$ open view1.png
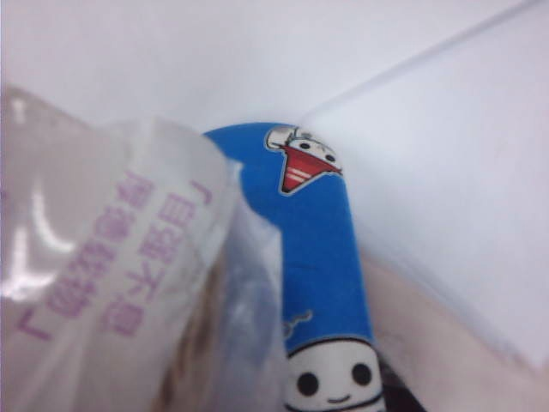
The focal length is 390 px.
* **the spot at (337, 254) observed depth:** 0.10 m
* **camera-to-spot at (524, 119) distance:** 0.13 m
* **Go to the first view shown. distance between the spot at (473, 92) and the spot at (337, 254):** 0.09 m
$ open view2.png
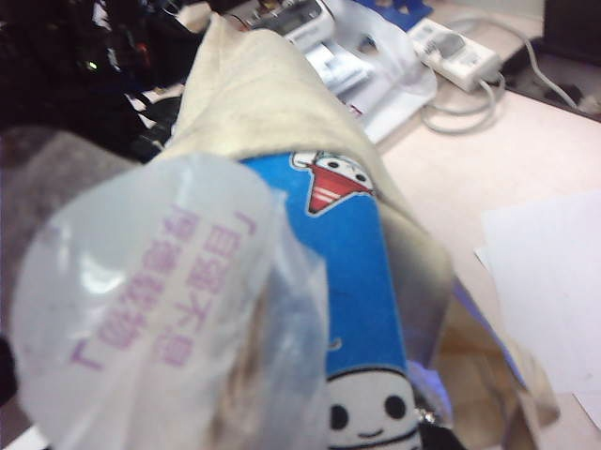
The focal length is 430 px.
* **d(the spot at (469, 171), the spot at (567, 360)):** 0.26 m
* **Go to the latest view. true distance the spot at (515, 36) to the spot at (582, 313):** 0.49 m
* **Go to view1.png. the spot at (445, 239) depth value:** 0.13 m
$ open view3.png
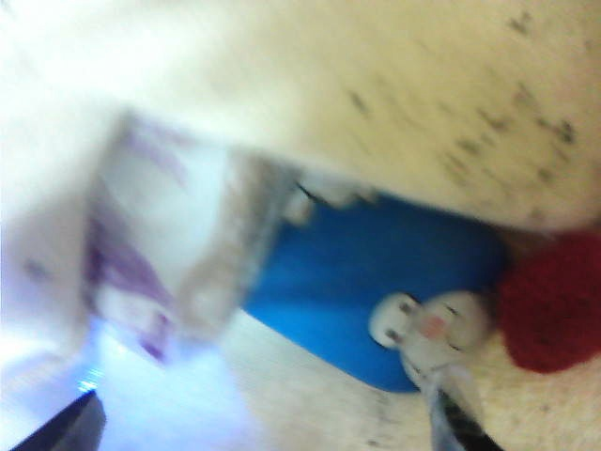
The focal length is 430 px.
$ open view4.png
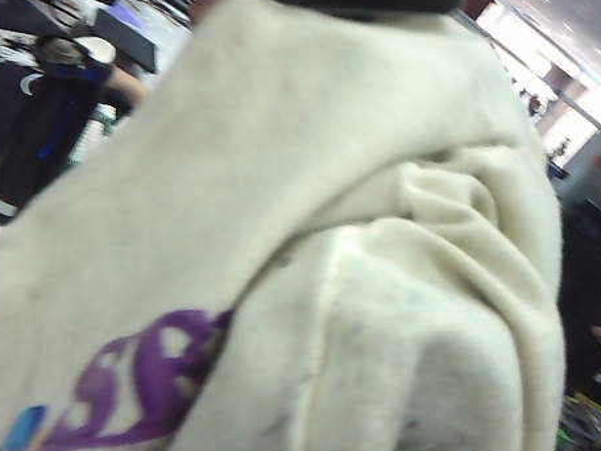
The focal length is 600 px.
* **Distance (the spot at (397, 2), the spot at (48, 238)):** 0.14 m
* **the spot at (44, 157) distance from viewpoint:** 0.72 m
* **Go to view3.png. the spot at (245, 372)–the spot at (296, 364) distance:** 0.02 m
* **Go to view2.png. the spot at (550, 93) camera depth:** 0.58 m
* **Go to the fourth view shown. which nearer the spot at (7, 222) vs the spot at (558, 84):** the spot at (7, 222)
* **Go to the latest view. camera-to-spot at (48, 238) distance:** 0.17 m
